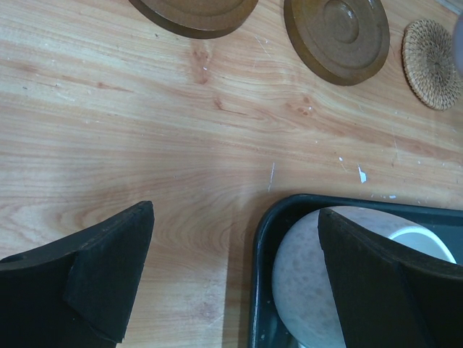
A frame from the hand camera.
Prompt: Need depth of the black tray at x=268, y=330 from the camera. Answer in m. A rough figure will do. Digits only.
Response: 0.19

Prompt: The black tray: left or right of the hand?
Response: right

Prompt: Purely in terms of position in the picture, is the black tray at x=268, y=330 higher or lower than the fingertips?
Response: lower

